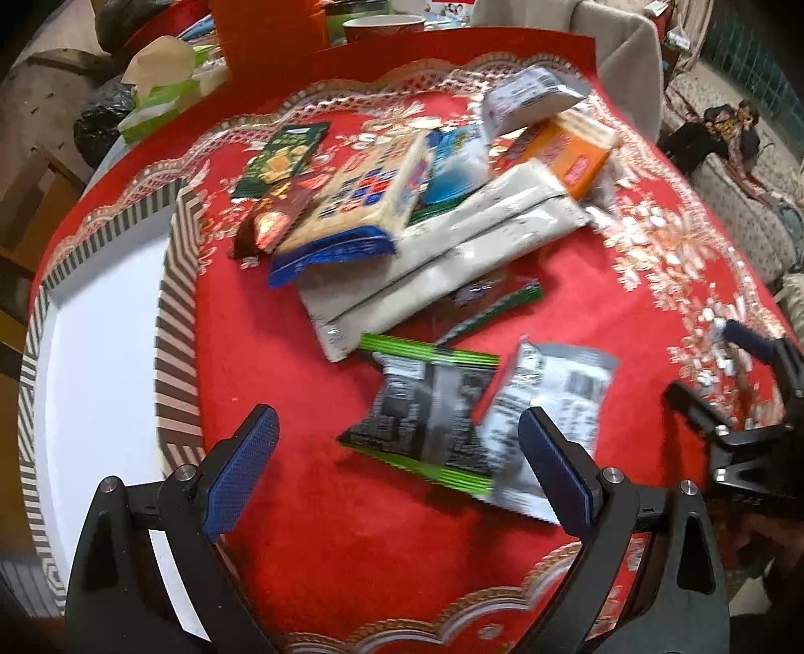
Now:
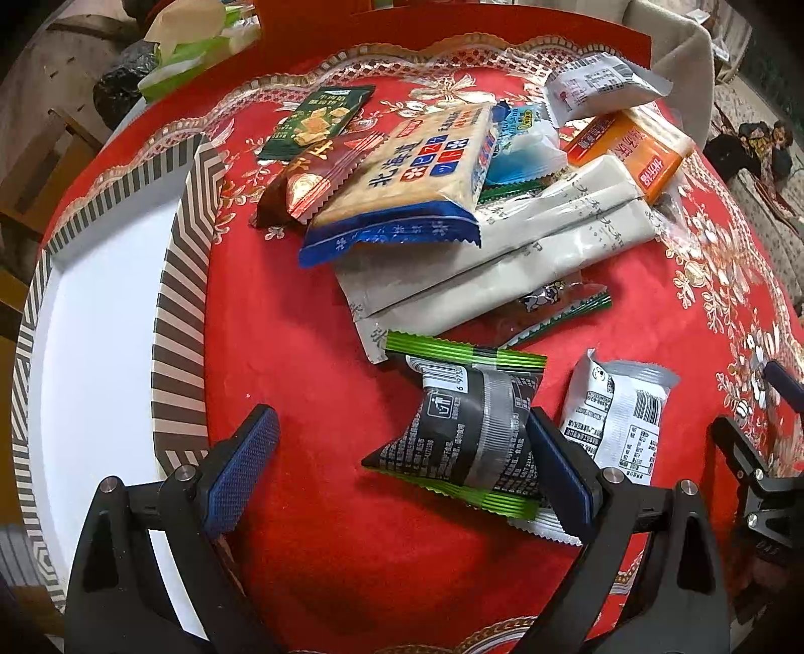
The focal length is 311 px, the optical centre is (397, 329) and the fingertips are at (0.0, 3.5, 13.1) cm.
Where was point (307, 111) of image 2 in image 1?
[272, 151]
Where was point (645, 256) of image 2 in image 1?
[582, 248]
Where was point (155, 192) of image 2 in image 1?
[143, 231]
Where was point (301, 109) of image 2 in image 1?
[267, 149]
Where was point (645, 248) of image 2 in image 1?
[582, 241]
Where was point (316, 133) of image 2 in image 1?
[280, 171]
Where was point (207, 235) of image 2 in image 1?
[192, 267]
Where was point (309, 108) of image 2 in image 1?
[273, 148]
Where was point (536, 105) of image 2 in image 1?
[473, 124]
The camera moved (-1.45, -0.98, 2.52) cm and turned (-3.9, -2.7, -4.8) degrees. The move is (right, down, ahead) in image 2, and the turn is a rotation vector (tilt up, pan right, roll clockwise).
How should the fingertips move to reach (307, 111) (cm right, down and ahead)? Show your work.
In image 1: (272, 151)
Lens distortion: too large to triangulate
Estimated depth: about 17.7 cm
Right of the camera: about -6.5 cm
Down from the camera: about -15.8 cm
From the fingertips = (right, down, depth) - fingertips = (-6.5, -15.8, 17.7) - (0.0, 3.5, 13.1) = (-6.5, -19.3, 4.6) cm
Would closing now pinch that exact spot? no
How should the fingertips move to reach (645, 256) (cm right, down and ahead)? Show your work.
In image 1: (582, 248)
Lens distortion: too large to triangulate
Estimated depth: about 13.7 cm
Right of the camera: about 14.8 cm
Down from the camera: about -4.3 cm
From the fingertips = (right, down, depth) - fingertips = (14.8, -4.3, 13.7) - (0.0, 3.5, 13.1) = (14.8, -7.8, 0.6) cm
Would closing now pinch that exact spot? no
